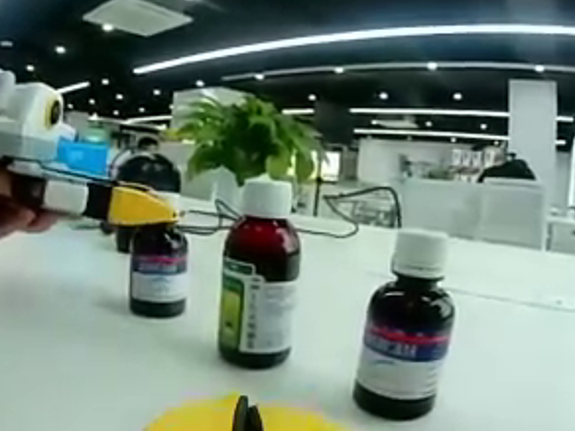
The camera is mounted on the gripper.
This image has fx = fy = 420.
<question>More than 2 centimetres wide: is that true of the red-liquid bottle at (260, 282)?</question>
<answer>Yep</answer>
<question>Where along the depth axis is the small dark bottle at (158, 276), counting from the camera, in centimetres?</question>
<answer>31.0</answer>
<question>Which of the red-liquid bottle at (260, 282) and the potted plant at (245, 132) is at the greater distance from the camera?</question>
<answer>potted plant</answer>
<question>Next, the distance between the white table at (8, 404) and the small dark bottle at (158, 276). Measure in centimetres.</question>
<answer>16.2</answer>
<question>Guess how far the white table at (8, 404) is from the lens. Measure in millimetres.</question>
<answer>162</answer>
